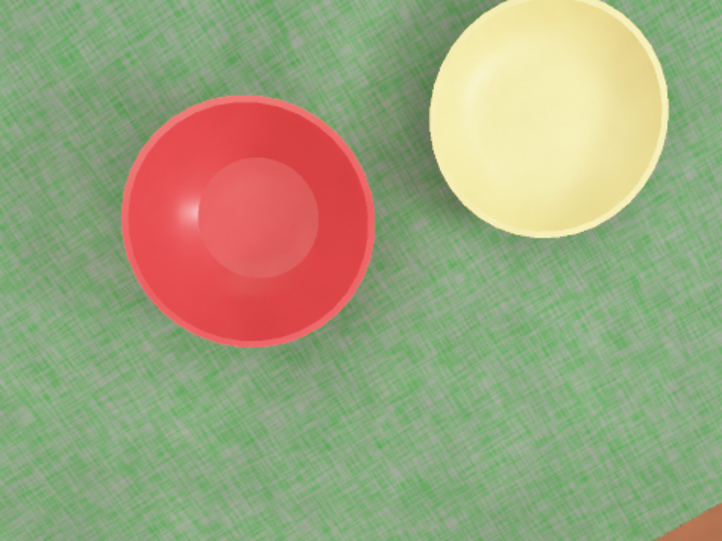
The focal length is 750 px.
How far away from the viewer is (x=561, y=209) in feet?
1.210

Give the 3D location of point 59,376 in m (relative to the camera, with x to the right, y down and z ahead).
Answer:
(-0.155, 0.055, 0.390)

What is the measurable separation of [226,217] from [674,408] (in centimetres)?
25.6

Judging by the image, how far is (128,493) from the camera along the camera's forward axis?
1.310 feet

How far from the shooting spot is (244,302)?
37.1 centimetres

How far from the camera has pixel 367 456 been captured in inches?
15.69

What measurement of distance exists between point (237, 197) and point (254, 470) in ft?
0.475

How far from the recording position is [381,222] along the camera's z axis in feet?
1.248

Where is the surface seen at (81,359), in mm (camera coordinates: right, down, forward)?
(-144, 46, 388)

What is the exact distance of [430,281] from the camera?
38.5 centimetres

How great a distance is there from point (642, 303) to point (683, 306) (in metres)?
0.022

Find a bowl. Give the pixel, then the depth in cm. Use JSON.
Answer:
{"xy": [247, 220], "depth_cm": 37.5}

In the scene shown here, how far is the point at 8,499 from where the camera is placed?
399mm

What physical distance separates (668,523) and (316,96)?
11.70 inches

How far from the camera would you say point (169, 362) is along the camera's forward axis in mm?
389
